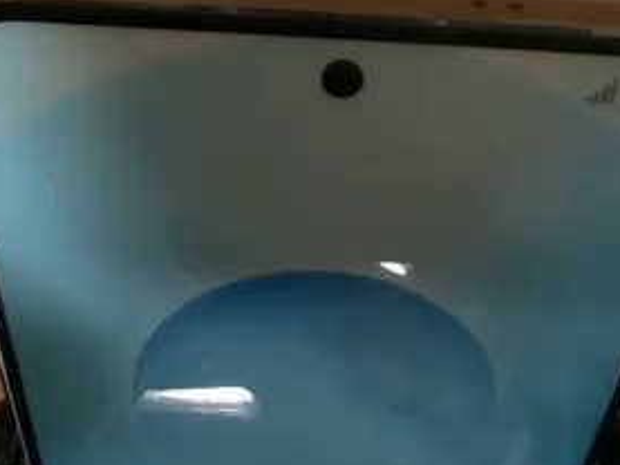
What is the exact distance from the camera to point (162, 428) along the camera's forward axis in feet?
0.288

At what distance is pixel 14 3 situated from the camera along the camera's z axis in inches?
2.37

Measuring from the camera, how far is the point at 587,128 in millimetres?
65

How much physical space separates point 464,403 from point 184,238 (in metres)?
0.038

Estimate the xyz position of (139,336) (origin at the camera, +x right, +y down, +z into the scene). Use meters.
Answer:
(-0.018, 0.011, 0.079)

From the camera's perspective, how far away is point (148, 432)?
0.088 meters

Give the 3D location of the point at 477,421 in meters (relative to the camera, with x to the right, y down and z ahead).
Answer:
(0.020, 0.022, 0.087)

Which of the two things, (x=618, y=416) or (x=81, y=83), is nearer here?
(x=81, y=83)

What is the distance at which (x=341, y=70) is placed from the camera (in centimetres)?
6.2

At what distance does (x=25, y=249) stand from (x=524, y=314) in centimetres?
5.2

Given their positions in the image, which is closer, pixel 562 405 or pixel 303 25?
pixel 303 25

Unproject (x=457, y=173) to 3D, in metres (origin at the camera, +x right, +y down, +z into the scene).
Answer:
(0.014, -0.006, 0.068)

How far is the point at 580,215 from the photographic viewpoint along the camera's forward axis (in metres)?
0.070

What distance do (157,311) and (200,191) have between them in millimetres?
16

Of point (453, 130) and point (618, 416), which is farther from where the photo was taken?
point (618, 416)

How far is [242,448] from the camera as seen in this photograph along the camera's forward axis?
0.090m

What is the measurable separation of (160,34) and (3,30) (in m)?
0.013

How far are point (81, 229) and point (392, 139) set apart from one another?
1.24 inches

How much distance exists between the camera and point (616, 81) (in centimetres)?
6.2

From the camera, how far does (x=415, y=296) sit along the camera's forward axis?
0.076 meters
